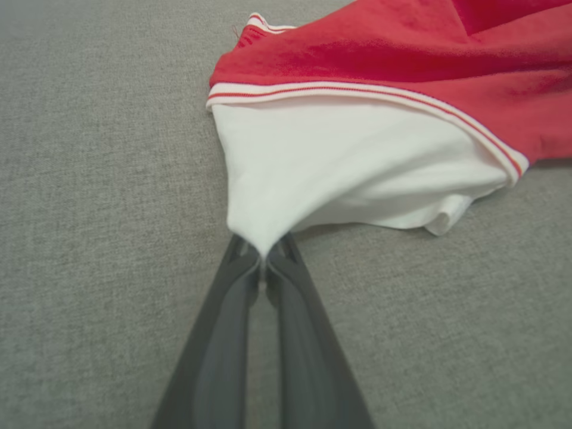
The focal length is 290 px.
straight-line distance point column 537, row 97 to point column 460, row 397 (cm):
16.7
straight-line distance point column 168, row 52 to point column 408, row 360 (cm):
21.4
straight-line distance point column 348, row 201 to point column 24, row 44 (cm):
24.3
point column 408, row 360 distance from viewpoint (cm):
10.7
